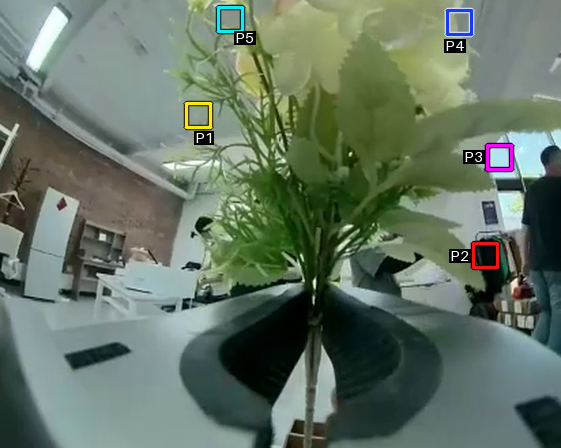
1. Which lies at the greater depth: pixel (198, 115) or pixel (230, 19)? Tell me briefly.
Looks like pixel (198, 115).
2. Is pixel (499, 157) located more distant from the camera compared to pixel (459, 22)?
Yes.
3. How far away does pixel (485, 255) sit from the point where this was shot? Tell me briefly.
2.22 m or so.
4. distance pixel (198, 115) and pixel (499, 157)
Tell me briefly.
5.79 m
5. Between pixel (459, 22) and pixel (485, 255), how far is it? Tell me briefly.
About 3.10 m.
